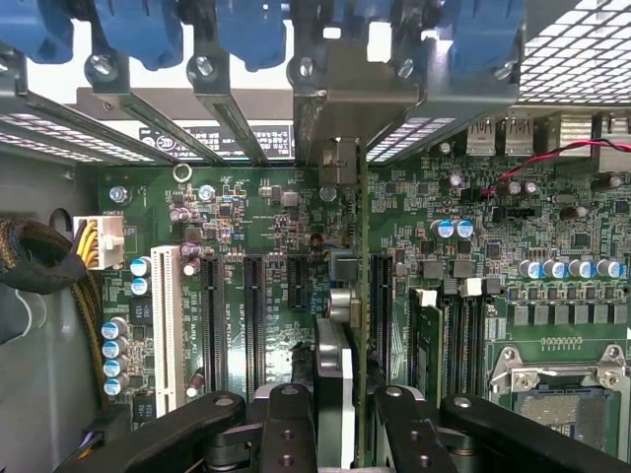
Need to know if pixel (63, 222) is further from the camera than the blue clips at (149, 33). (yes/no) yes
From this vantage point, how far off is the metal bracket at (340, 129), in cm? 11.1 cm
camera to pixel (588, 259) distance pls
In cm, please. 19.7 cm
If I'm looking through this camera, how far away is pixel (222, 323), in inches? 7.5 in
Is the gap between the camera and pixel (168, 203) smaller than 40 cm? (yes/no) yes
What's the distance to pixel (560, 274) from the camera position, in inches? 7.4 in
